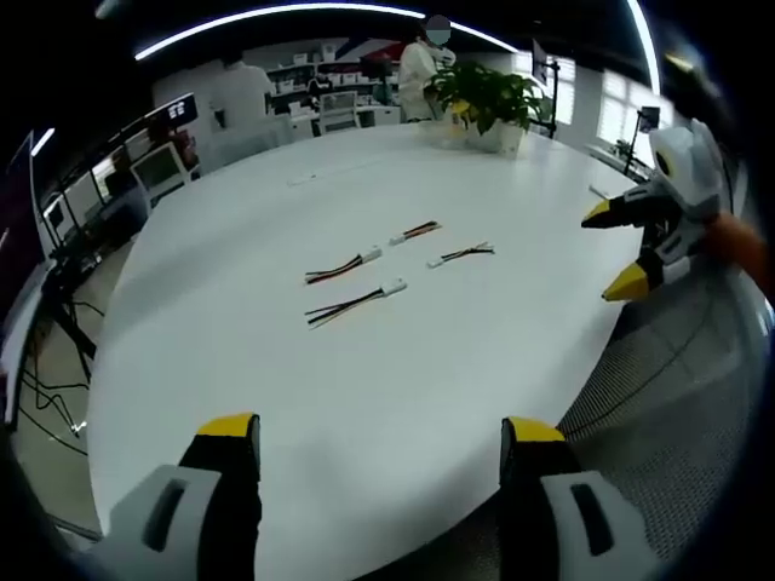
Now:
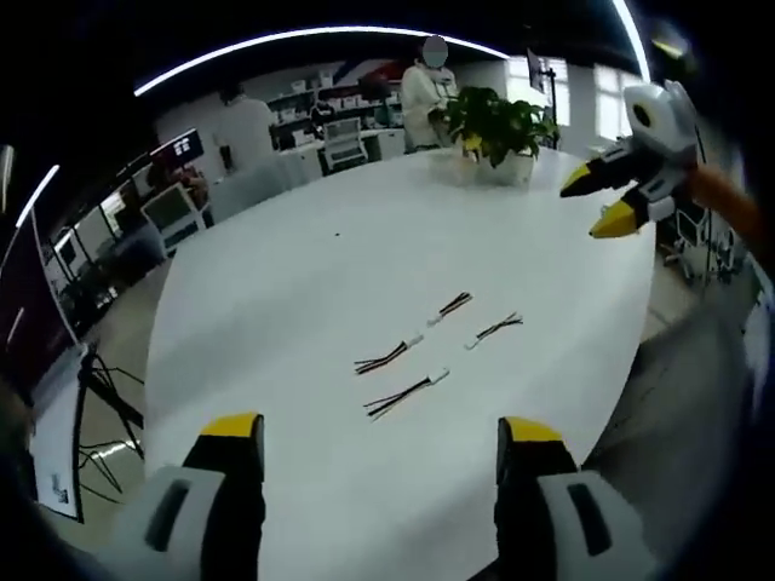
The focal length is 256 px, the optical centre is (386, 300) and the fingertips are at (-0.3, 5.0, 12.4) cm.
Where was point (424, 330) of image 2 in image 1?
[384, 247]
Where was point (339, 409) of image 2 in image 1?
[281, 317]
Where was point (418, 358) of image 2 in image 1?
[373, 271]
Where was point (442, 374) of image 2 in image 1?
[398, 287]
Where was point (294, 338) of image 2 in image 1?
[253, 255]
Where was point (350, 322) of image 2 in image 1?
[310, 240]
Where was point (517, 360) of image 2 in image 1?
[485, 283]
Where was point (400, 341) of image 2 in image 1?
[356, 255]
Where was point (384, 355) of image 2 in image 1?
[337, 266]
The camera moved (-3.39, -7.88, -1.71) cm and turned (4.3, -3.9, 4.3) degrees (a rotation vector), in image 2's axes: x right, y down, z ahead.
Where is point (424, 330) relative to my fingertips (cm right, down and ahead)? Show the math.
Same point in image 1: (384, 247)
Lens distortion: small
With the camera's turn undone = (384, 247) rotated by (-4.3, 3.9, -4.3) degrees = (398, 266)
Shift in y = 266 − 330 = -64 px
Pixels from centre = 266 − 300 = -34 px
Depth = (focal length × move down − pixels from centre × move ahead) / shift = (256 × (-7.88) − (-34) × (-1.71)) / (-64) = (-2017.28 − 58.14) / (-64) = -2075.42 / (-64) = 32.4 cm
Right of the camera ≈ 5.0 cm
Down from the camera ≈ 3.8 cm
From the fingertips = (right, down, depth) − fingertips = (5.0, 3.8, 32.4) − (-0.3, 5.0, 12.4) = (5.3, -1.2, 20.0) cm
Between the fingers? no
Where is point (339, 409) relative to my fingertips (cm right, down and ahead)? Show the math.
Same point in image 1: (281, 317)
Lens distortion: too large to triangulate
Depth by eye ≈ 25.9 cm
Right of the camera ≈ -5.1 cm
Down from the camera ≈ 12.0 cm
From the fingertips = (right, down, depth) − fingertips = (-5.1, 12.0, 25.9) − (-0.3, 5.0, 12.4) = (-4.8, 7.0, 13.5) cm
Between the fingers? no
